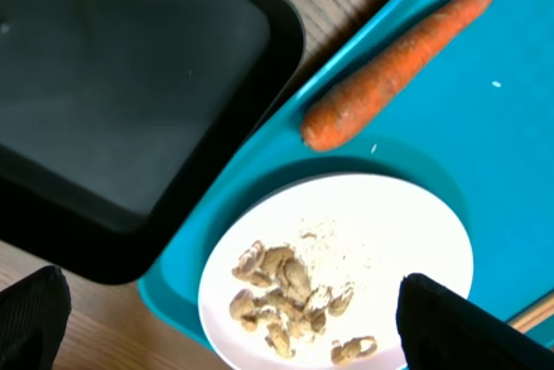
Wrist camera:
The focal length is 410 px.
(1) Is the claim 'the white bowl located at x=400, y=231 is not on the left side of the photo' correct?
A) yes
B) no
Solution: A) yes
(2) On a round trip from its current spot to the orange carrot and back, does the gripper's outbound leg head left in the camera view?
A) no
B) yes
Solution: A) no
